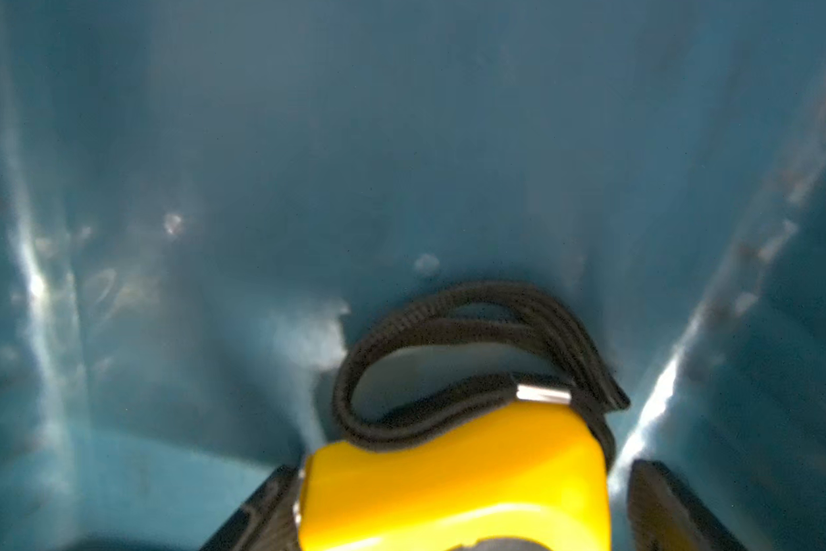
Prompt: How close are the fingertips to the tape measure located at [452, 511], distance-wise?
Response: ~0.019 meters

